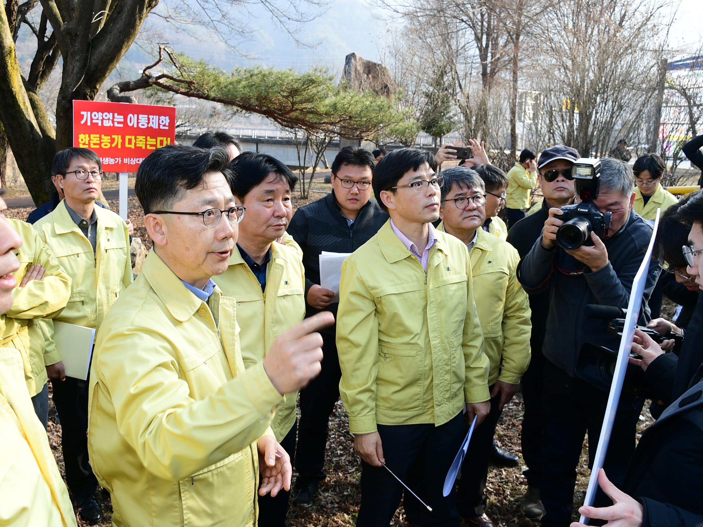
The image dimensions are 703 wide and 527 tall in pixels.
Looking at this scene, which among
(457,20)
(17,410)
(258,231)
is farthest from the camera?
(457,20)

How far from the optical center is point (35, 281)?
8.68 feet

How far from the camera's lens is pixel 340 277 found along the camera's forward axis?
2.90 meters

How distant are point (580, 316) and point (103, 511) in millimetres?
2899

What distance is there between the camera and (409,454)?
94.3 inches

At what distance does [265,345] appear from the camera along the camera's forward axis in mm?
2294

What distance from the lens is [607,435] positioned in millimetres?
1553

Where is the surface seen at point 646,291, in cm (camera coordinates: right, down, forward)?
(140, 13, 255)

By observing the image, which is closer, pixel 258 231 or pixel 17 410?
pixel 17 410

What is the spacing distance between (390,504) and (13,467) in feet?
5.56

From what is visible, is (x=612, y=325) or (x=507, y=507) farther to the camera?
(x=507, y=507)

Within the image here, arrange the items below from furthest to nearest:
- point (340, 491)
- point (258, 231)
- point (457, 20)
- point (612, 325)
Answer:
point (457, 20) → point (340, 491) → point (258, 231) → point (612, 325)

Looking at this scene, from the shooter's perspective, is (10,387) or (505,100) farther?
(505,100)

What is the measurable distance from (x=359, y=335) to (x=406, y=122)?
879cm

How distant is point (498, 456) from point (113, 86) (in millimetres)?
7317

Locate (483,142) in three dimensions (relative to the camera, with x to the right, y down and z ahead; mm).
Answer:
(1377, -1266, 5576)

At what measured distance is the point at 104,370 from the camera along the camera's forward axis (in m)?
1.39

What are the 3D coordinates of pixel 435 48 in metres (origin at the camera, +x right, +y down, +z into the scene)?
(2.64, -6.81, 16.81)

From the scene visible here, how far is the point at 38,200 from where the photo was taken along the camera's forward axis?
677 centimetres

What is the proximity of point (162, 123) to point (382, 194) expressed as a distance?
15.5ft

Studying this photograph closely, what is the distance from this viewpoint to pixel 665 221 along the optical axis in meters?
2.15

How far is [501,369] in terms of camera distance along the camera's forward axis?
119 inches

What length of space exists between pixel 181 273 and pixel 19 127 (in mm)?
6315
